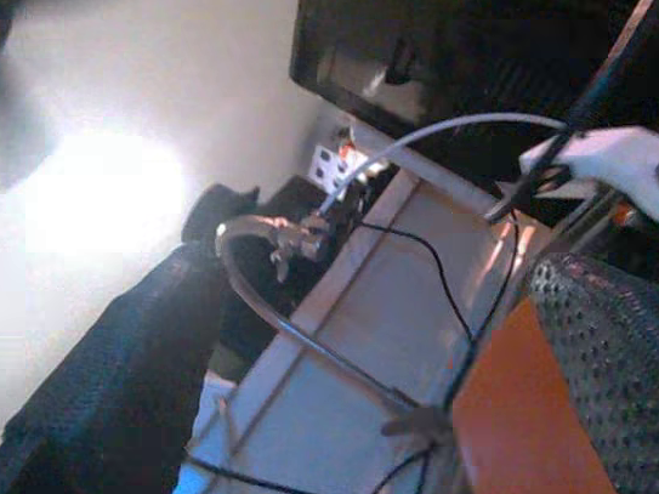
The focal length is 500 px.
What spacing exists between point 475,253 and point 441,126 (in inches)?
11.30

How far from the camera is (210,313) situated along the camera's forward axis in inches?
3.73

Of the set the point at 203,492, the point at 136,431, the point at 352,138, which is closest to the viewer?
the point at 136,431

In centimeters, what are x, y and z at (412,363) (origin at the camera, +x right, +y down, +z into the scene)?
(10.8, 15.2, 64.3)

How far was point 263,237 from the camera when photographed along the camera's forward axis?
1.629ft

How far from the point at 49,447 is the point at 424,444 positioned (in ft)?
1.850

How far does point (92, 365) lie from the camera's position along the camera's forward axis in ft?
0.213

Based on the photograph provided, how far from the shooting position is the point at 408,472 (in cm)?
55.4

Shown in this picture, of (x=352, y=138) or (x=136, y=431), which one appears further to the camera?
(x=352, y=138)

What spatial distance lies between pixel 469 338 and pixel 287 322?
265mm

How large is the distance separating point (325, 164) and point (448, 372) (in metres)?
0.380

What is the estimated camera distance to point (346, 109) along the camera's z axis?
2.315 ft

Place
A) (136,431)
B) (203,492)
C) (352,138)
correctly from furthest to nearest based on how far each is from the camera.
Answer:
1. (352,138)
2. (203,492)
3. (136,431)

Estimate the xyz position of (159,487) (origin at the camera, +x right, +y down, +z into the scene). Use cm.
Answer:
(-2.5, 3.5, 7.3)

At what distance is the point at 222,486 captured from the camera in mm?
515

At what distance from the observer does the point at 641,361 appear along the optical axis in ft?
0.223

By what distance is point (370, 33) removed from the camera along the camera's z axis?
1.986 ft

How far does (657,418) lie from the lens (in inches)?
2.54

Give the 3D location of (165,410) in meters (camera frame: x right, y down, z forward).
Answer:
(-0.024, 0.024, 0.074)

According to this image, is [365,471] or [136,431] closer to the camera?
[136,431]

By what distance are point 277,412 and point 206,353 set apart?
510 millimetres

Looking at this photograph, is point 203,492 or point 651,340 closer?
point 651,340

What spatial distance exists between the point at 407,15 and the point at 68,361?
0.591 metres
